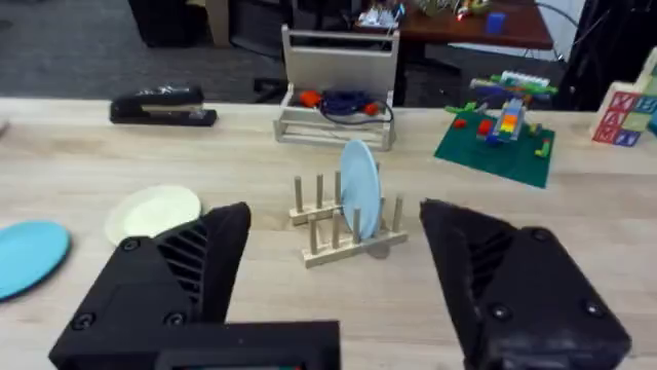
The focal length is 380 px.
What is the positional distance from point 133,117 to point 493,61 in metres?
2.914

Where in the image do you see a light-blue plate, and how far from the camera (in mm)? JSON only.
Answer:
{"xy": [358, 190], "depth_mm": 429}

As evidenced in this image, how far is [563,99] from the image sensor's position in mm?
2061

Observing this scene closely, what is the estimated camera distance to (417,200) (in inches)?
20.11

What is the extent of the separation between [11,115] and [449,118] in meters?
0.795

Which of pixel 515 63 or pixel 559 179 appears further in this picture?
pixel 515 63

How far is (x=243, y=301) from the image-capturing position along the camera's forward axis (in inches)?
15.60

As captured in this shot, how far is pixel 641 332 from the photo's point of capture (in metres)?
0.369

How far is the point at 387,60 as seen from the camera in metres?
0.595

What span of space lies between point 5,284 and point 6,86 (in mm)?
3118

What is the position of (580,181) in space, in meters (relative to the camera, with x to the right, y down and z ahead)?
(0.356, 0.003, 0.540)

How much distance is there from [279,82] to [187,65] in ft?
3.012

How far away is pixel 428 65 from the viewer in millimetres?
2798

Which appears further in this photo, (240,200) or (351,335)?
(240,200)

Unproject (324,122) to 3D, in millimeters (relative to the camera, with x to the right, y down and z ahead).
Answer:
(-14, -92, 611)

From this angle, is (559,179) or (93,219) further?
(559,179)

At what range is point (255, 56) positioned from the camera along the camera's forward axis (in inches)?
119.58

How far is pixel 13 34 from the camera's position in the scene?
3.487 meters
